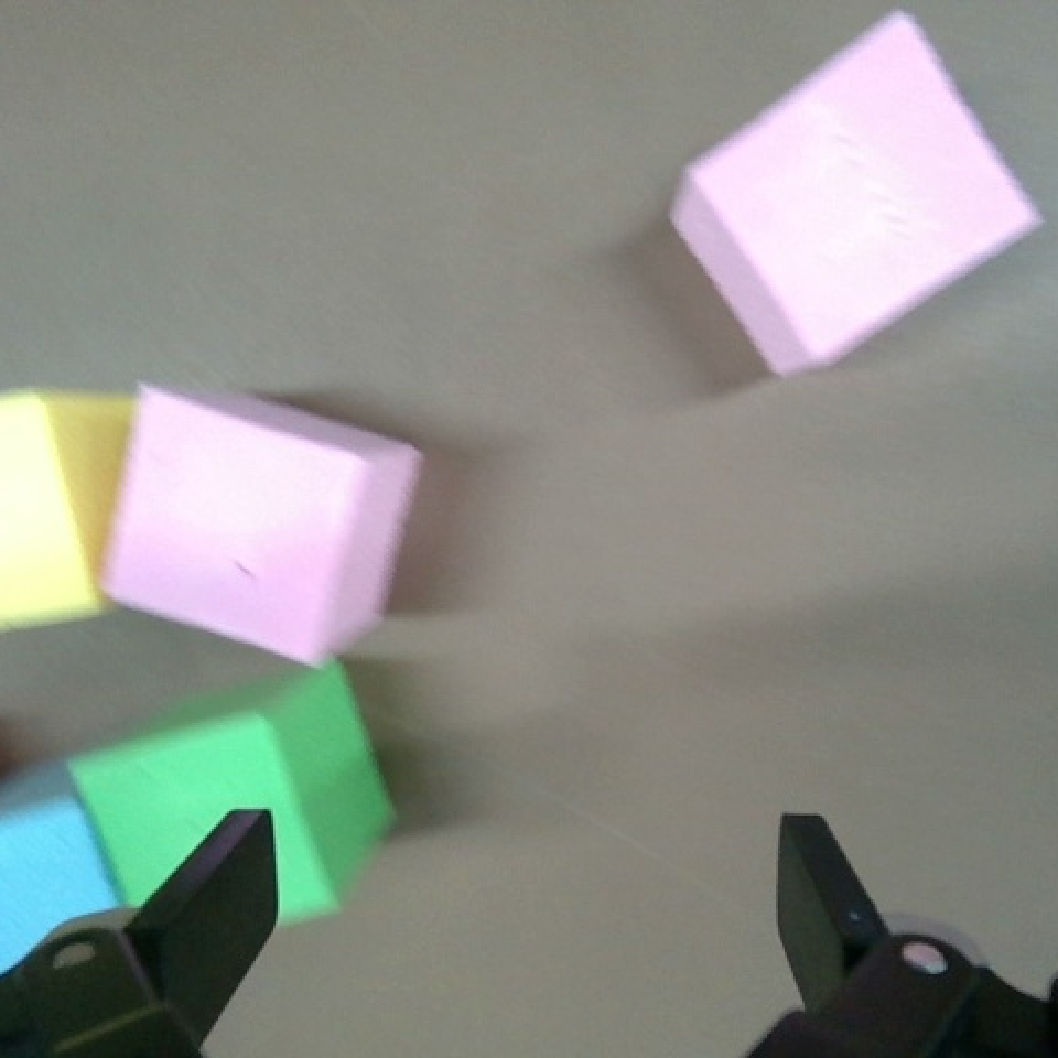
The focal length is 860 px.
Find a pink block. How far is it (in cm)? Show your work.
Location: (865, 192)
Opposite edges: (781, 101), (916, 305)
Size in pixels = √((916 - 781)² + (305 - 101)²) = 245 px
Actual size ≈ 6.0 cm
Distance from the camera = focal length × actual size / size in pixels = 860 × 6.0 / 245 = 21.1 cm
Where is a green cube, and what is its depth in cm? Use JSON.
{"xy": [281, 748], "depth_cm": 24.3}
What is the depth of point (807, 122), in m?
0.209
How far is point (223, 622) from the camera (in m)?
0.234
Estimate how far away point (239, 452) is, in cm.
22.7
